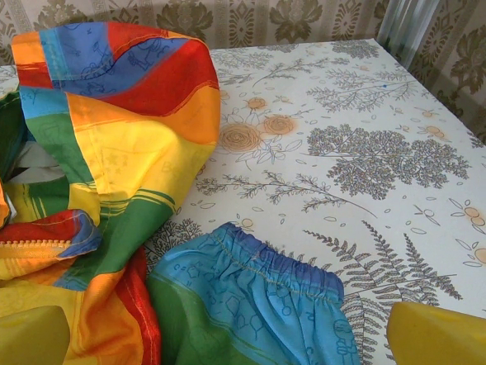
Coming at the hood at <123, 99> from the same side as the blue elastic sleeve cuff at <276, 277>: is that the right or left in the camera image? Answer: right
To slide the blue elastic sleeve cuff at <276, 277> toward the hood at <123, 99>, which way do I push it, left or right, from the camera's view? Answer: left
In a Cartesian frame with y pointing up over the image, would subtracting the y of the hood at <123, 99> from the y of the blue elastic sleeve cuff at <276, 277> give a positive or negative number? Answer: negative
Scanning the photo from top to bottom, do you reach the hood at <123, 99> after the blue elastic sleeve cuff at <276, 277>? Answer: no
